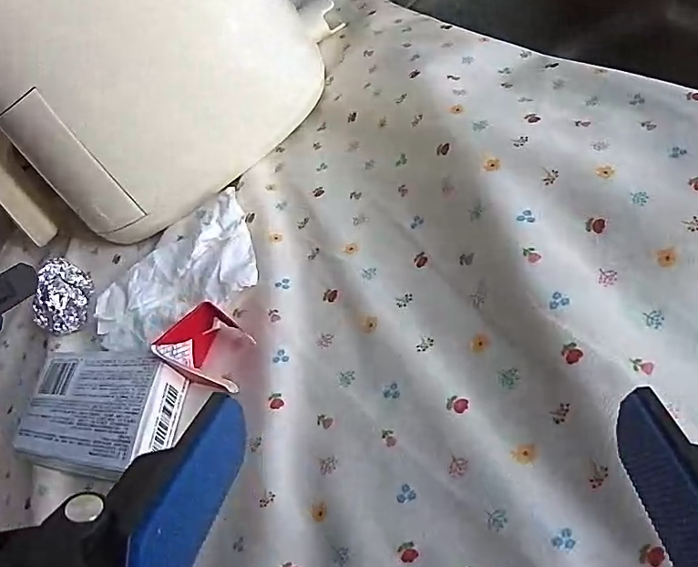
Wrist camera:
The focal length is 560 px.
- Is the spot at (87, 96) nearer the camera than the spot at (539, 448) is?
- no
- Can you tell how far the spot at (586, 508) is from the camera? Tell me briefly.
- About 15 centimeters from the camera.
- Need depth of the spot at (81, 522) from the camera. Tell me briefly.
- It's 8 centimeters away.
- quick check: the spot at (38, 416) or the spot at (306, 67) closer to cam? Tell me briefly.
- The closer one is the spot at (38, 416).
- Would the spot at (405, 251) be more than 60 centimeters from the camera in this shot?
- no
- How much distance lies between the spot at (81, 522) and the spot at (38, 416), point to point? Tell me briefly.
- Approximately 23 centimeters.
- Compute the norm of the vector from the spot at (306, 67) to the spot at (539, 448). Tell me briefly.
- About 27 centimeters, straight-line.
